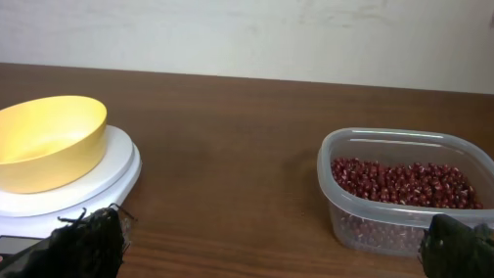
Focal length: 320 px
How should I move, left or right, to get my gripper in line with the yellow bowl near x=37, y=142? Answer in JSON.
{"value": "left"}
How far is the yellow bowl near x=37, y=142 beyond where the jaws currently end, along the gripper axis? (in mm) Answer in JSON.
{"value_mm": 223}
